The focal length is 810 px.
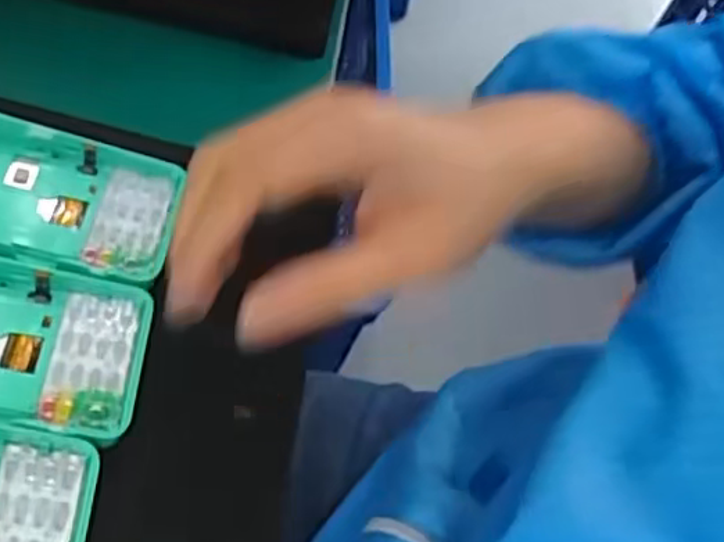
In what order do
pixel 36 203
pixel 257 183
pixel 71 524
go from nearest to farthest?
pixel 257 183 < pixel 71 524 < pixel 36 203

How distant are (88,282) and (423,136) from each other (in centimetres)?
17.9

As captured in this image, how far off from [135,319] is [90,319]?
0.83 inches

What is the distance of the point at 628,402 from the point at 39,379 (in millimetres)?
235

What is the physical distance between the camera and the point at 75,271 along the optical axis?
0.374m

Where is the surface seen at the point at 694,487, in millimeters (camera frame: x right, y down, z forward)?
(90, 59, 274)

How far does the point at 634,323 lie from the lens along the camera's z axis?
0.995 ft

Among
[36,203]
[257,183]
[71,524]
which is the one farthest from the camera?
[36,203]

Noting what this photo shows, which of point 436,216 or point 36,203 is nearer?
point 436,216

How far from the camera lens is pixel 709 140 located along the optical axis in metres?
0.360

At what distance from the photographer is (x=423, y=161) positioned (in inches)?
11.47

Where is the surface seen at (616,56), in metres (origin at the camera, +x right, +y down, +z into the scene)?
(0.108, -0.096, 0.377)

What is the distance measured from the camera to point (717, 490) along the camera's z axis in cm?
27.0

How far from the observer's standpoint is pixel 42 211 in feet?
1.315

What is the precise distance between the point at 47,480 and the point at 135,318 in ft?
0.267

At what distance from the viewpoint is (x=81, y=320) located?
372 millimetres

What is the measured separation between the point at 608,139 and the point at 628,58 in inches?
1.84

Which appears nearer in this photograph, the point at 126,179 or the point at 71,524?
the point at 71,524

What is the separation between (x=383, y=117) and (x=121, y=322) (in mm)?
166

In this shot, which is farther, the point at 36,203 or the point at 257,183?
the point at 36,203

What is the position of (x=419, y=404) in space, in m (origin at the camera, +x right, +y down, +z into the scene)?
(0.030, 0.080, 0.544)

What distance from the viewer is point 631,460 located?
0.947ft

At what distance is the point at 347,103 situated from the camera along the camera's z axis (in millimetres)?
295
